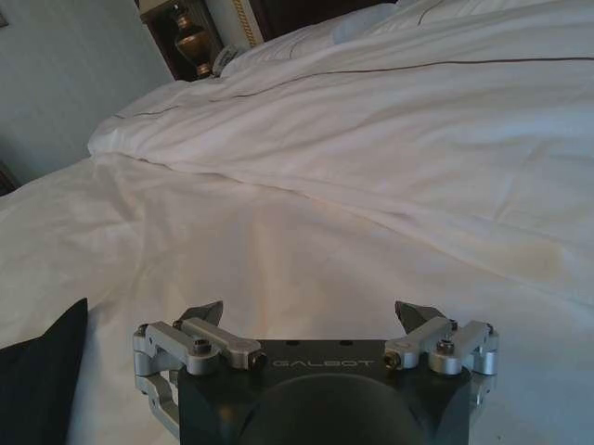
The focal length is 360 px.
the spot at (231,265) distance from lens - 34.8 centimetres.
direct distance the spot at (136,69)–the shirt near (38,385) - 344.3 centimetres.
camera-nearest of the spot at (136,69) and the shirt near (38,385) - The shirt near (38,385).
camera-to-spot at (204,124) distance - 60.4 centimetres.
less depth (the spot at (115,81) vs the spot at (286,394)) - The spot at (286,394).
